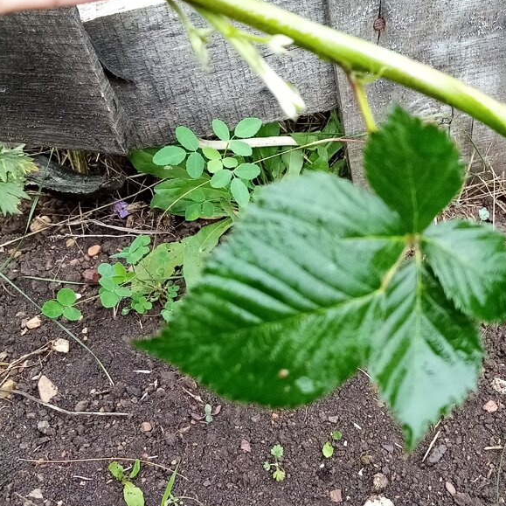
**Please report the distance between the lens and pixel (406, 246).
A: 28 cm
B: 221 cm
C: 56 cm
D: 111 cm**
A

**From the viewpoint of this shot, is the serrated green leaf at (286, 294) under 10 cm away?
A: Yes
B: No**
B

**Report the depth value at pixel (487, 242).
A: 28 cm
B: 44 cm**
A

